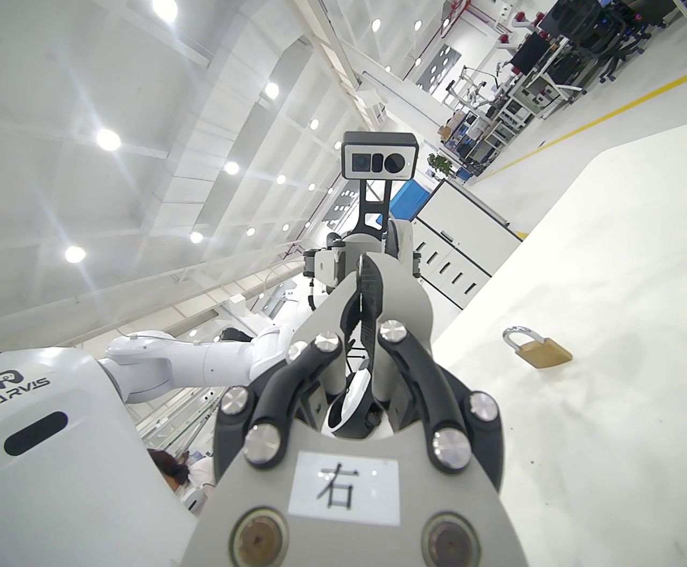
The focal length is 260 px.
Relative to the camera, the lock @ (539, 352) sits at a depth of 10.8 inches.
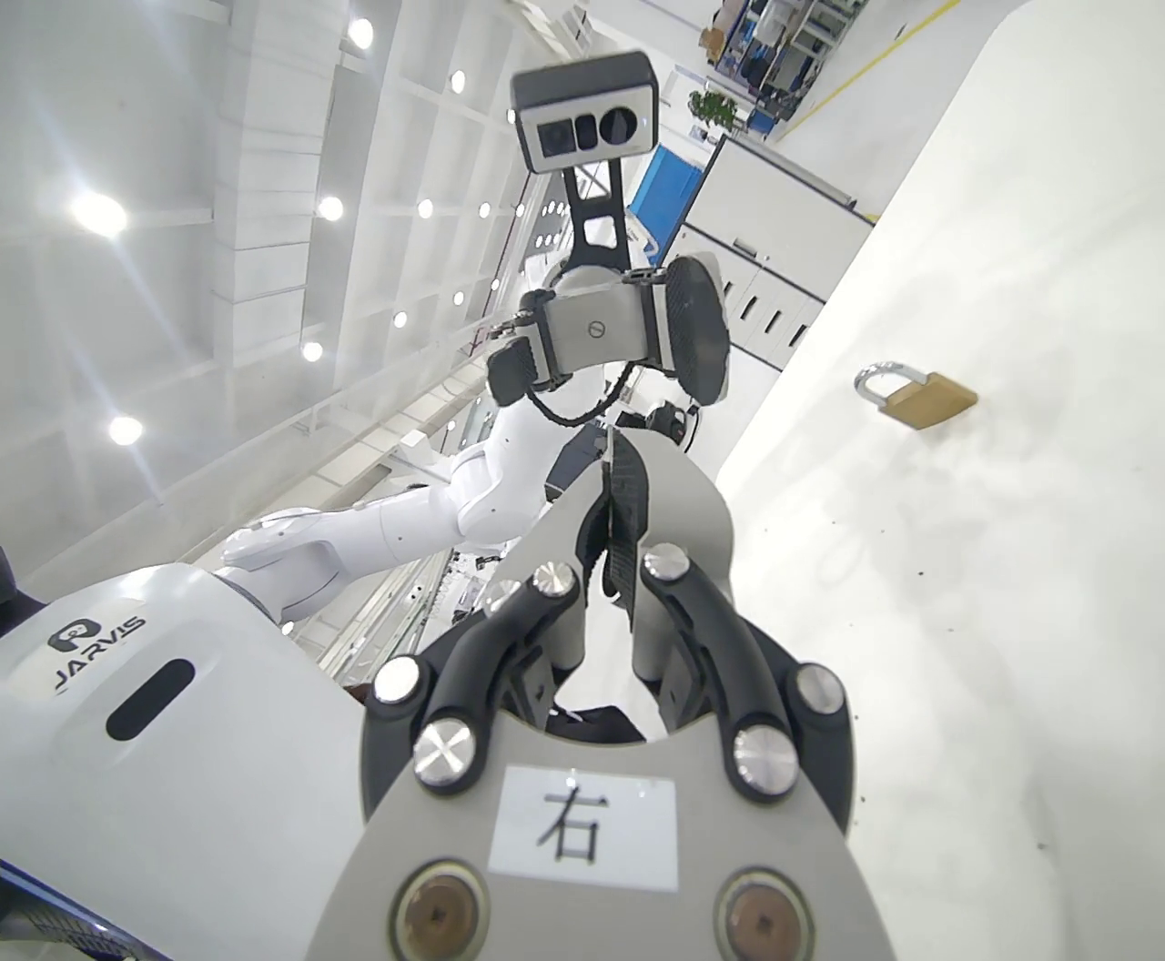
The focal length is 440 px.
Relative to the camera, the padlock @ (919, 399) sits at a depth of 10.7 inches.
